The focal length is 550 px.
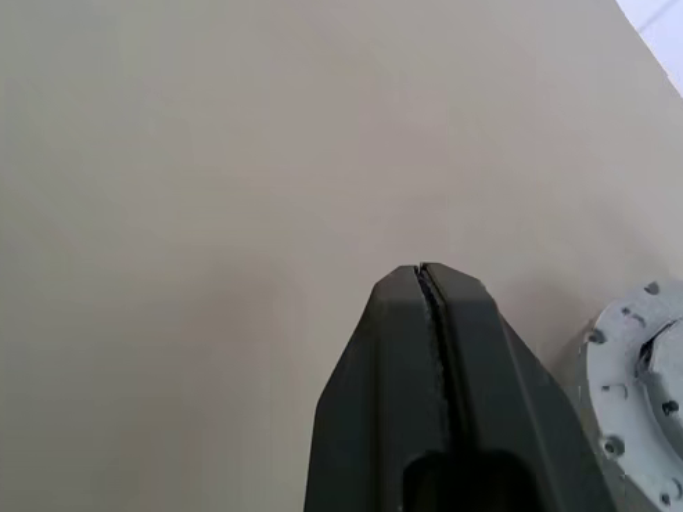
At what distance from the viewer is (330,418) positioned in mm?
63

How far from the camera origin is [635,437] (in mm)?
173

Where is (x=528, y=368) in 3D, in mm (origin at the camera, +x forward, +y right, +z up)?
(67, 23, -14)

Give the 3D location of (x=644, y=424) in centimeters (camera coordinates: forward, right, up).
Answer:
(17.7, 10.0, -5.5)

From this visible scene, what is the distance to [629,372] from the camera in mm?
189

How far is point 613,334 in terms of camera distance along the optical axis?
20.1 centimetres

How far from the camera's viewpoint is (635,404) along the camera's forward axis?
18.1 cm

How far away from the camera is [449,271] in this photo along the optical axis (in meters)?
0.083

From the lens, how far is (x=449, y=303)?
2.87 inches

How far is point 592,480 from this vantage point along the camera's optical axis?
0.058 metres

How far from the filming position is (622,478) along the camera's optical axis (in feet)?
0.540
